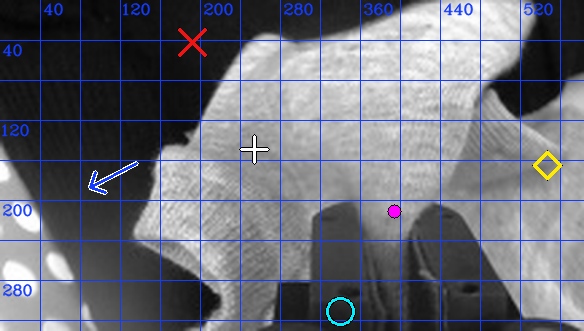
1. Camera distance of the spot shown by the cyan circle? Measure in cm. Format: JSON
{"result_cm": 7.7}
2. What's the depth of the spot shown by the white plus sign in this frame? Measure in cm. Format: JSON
{"result_cm": 14.0}
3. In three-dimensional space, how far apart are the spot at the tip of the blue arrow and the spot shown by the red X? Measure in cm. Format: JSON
{"result_cm": 5.7}
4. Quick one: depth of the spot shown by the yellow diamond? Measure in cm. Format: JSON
{"result_cm": 16.1}
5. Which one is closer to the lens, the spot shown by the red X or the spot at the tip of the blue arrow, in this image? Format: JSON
{"result": "spot at the tip of the blue arrow"}
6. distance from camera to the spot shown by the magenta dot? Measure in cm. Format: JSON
{"result_cm": 11.1}
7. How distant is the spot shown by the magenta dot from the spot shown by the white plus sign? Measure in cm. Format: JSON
{"result_cm": 4.2}
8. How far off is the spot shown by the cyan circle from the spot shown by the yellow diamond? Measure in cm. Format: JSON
{"result_cm": 10.8}
